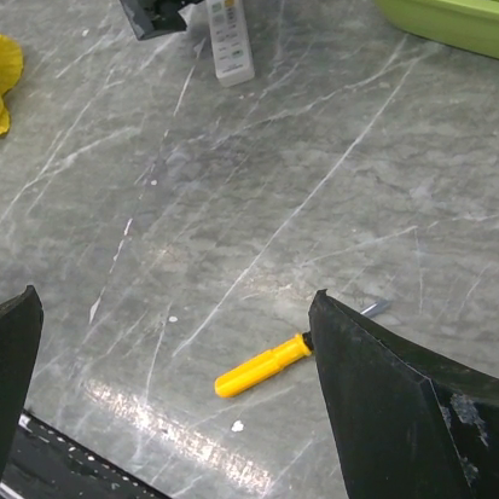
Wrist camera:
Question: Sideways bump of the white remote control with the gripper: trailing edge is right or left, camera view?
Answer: Left.

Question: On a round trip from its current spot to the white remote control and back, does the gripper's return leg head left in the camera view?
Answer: Yes.

